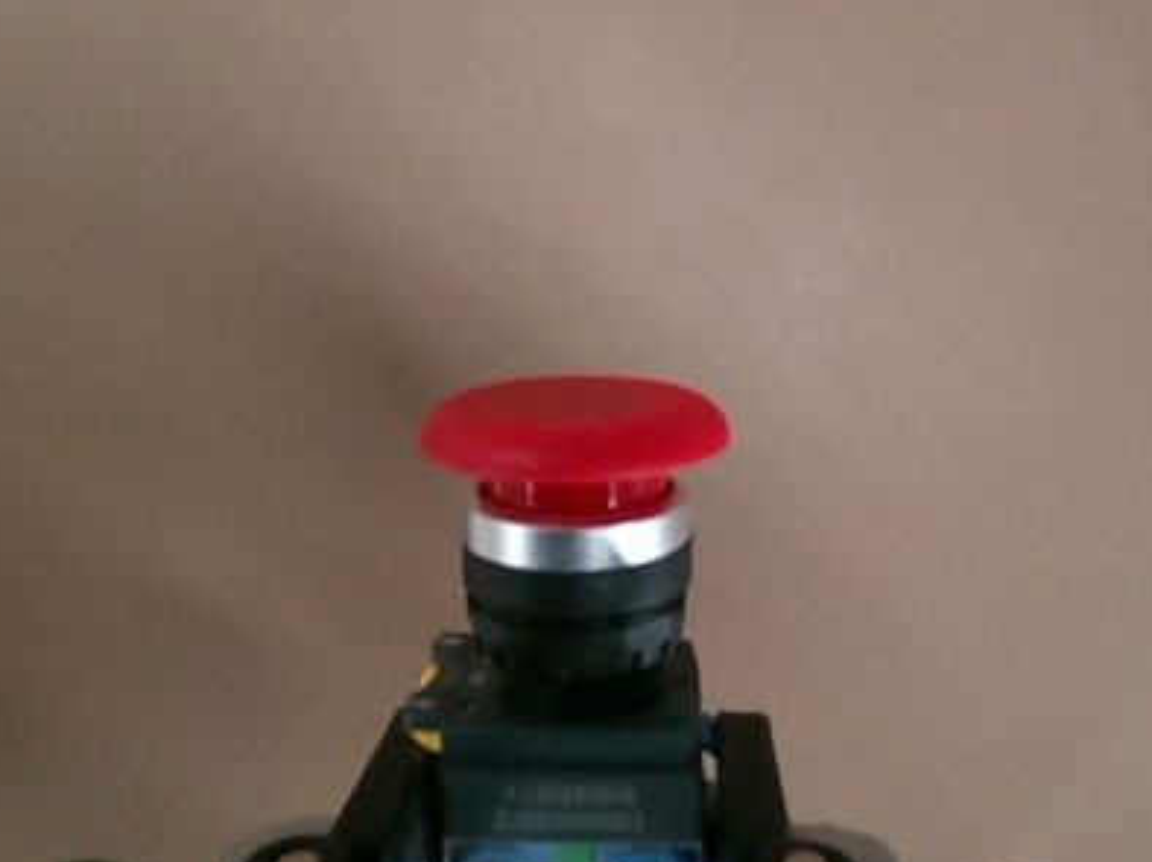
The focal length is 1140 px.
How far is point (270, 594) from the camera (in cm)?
40.4
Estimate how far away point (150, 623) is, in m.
0.40
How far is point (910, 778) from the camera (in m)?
0.43
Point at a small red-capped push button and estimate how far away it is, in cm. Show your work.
Location: (568, 451)
Edges: (422, 449), (723, 449)
Span in pixels = 723 - 422 = 301 px
Actual span ~ 3.7 cm
Depth = focal length * actual span / span in pixels = 1140 * 3.7 / 301 = 14.0 cm
